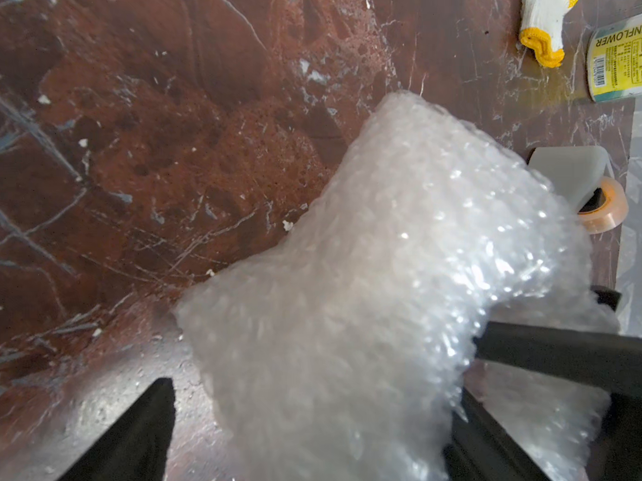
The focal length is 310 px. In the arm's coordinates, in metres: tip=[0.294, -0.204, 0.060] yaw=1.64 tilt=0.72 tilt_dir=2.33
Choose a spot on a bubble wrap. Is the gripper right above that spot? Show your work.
Bubble wrap: pixel (427, 178)
Spot straight below the gripper: (224, 336)
Offset right in the image ≈ 0.034 m
Offset up in the image ≈ 0.061 m
Image right, in the arm's axes = (cos(yaw), sin(yaw)) = (cos(1.64), sin(1.64)) = (-0.069, 0.998)
Image up, in the arm's axes = (-sin(yaw), cos(yaw)) = (-0.998, -0.069)
Move = offset right × image right + offset up × image up = 0.034 × (-0.069, 0.998) + 0.061 × (-0.998, -0.069) = (-0.063, 0.030) m
Goal = tip + move = (0.294, -0.204) + (-0.063, 0.030) = (0.231, -0.174) m
Distance to move = √((-0.063)² + 0.030²) = 0.070 m
Lined up (within 0.02 m)? 0.070 ≥ 0.02, so no
